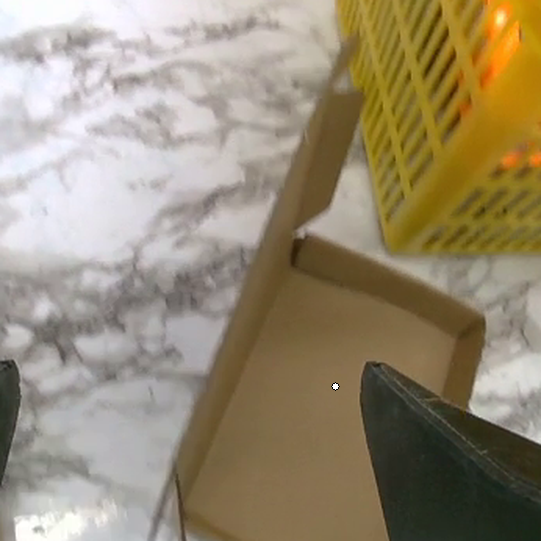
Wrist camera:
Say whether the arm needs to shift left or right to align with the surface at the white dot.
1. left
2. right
2.
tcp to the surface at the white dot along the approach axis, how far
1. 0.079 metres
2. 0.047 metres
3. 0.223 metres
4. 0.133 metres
4.
